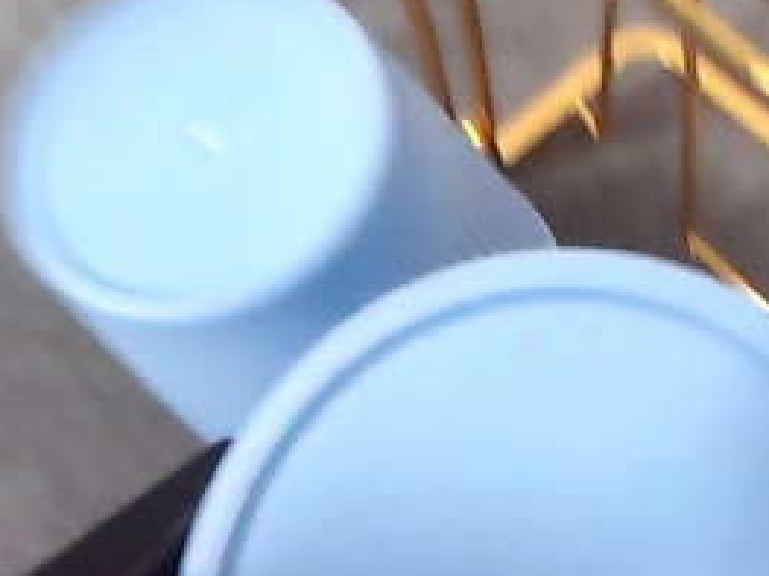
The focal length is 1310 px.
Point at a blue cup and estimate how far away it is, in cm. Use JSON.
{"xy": [226, 173], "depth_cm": 18.3}
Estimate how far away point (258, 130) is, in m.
0.186
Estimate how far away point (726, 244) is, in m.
0.332
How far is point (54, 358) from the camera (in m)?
0.330
